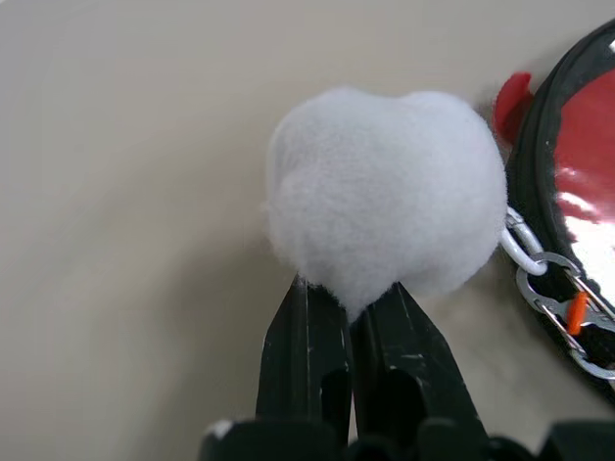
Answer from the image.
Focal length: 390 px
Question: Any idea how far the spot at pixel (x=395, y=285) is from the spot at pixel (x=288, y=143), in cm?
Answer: Estimated: 3.3 cm.

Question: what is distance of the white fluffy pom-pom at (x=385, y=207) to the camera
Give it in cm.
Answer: 6.6 cm from the camera.

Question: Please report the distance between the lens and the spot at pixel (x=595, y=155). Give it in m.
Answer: 0.136 m from the camera.

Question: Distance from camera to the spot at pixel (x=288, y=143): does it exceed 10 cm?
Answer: Nope.

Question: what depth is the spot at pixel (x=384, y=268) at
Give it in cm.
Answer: Around 6.8 cm.

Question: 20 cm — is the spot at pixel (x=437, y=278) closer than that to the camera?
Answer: Yep.

